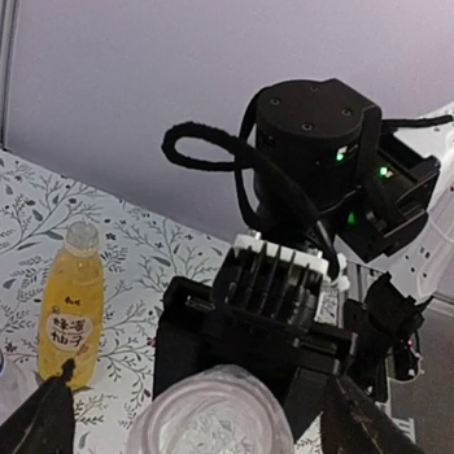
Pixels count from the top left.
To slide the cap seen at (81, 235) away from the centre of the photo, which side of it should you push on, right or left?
right

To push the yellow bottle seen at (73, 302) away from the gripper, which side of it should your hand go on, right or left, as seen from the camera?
right

